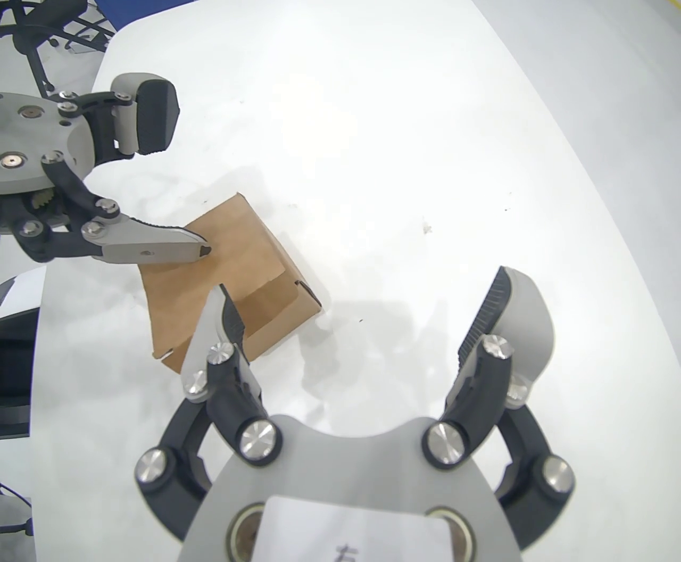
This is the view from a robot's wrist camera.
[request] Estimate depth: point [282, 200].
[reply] 25.6 cm.
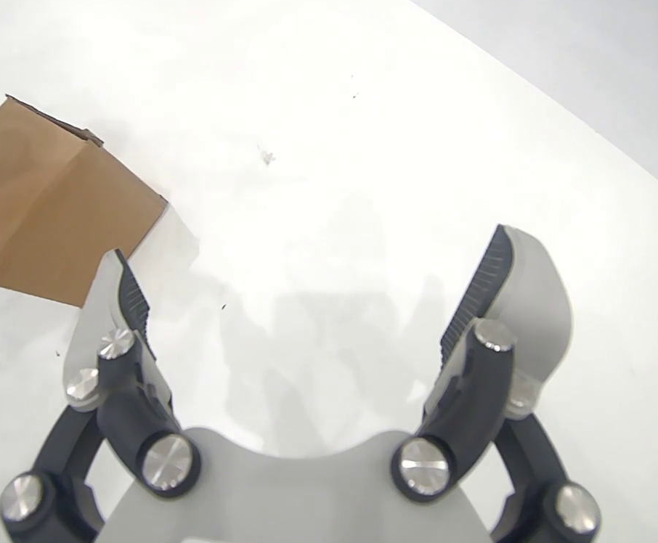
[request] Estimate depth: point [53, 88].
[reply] 26.1 cm.
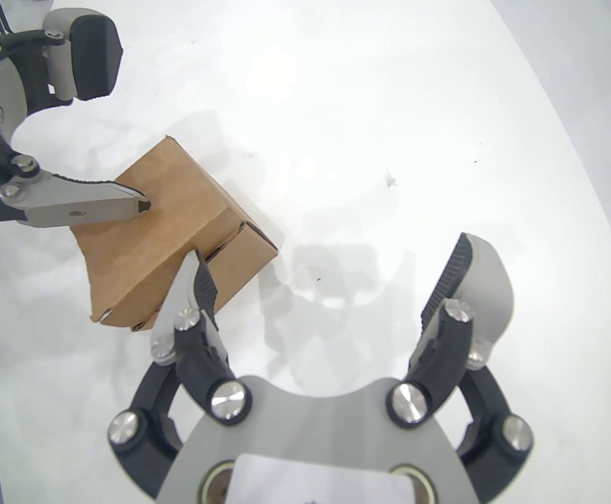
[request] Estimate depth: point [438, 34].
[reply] 22.9 cm.
